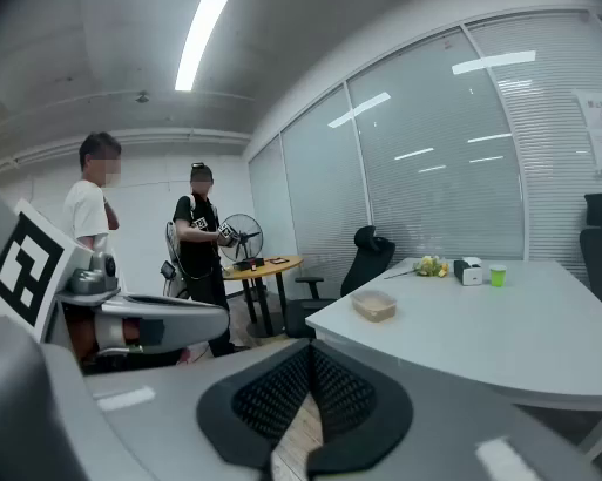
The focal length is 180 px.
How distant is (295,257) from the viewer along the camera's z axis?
6.394 ft

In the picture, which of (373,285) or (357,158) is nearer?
(373,285)

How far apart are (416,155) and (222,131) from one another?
2749mm

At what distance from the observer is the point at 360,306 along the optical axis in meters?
0.529

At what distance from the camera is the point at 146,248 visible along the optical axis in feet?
7.114

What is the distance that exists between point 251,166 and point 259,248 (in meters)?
1.432

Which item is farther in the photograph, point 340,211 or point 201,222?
point 340,211

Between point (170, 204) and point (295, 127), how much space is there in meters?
2.124

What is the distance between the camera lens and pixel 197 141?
242.7cm

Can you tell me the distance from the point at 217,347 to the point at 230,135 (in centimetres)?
295.9

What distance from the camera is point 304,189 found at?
197.9 centimetres

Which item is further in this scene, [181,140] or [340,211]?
[181,140]

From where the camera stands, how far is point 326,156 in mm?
1662

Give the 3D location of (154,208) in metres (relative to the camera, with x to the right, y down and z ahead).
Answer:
(-2.211, -0.522, 2.273)

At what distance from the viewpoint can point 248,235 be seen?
2.663 metres

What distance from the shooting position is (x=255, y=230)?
2760 millimetres

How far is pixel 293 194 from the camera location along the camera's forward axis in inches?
84.49

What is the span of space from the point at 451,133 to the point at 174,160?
3451 millimetres

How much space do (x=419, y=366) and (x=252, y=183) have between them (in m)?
3.181

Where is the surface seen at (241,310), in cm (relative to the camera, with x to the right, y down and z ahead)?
(-91.7, 104.5, 250.1)

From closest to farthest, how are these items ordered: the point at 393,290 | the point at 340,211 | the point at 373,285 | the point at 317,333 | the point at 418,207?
the point at 317,333
the point at 393,290
the point at 373,285
the point at 418,207
the point at 340,211

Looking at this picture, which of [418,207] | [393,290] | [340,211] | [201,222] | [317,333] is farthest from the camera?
[340,211]

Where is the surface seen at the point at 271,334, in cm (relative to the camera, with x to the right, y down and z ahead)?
(-31.5, 97.7, 168.6)
